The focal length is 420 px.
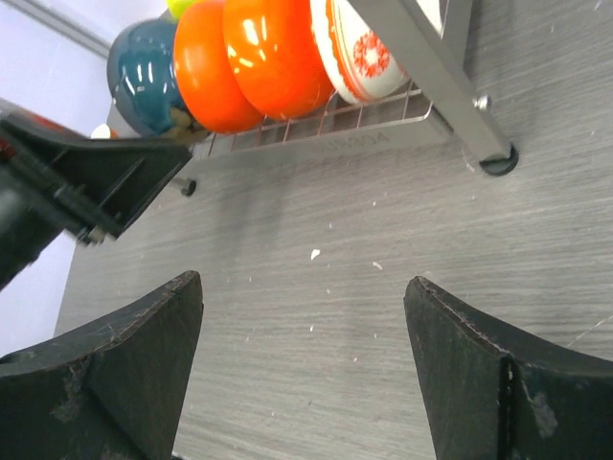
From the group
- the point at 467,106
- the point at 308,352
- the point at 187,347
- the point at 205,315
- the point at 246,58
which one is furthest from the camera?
the point at 205,315

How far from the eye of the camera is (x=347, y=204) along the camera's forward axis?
346 mm

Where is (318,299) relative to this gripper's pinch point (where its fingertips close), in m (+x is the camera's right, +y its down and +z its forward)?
(0.011, 0.037, 0.190)

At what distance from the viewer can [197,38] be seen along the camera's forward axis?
1.023 ft

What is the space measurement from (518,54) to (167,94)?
0.912 feet

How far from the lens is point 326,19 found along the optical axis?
8.65 inches

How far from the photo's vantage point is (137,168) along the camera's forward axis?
0.299 meters

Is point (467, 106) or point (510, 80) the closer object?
point (467, 106)

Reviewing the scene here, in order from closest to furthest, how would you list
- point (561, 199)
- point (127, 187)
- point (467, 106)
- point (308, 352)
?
point (467, 106) < point (561, 199) < point (127, 187) < point (308, 352)

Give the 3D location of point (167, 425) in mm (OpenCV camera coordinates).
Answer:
(-38, 54, 113)

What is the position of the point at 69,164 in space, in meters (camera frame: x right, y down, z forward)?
(-0.157, -0.043, 0.275)

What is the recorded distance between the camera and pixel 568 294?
22.2 centimetres

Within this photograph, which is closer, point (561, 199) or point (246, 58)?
point (561, 199)

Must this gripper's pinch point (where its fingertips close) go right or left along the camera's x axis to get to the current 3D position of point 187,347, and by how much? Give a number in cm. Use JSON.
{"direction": "left", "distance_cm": 3.7}

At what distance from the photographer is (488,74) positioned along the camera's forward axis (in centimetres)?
29.1

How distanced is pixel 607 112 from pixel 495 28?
4.23 inches

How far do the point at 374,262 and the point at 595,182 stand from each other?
0.148 metres

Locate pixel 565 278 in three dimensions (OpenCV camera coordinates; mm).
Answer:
(143, 27, 225)

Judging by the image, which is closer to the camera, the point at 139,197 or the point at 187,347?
the point at 187,347

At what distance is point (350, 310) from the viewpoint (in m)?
0.315

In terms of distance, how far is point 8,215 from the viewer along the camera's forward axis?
0.887 feet

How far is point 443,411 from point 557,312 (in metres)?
0.155

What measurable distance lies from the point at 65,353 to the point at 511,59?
310 mm

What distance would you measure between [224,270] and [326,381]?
6.87 inches

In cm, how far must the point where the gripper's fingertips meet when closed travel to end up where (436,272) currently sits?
15.5

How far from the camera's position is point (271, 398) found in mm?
343

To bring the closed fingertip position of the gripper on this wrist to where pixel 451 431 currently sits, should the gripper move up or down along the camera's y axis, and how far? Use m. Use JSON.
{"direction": "down", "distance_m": 0.030}
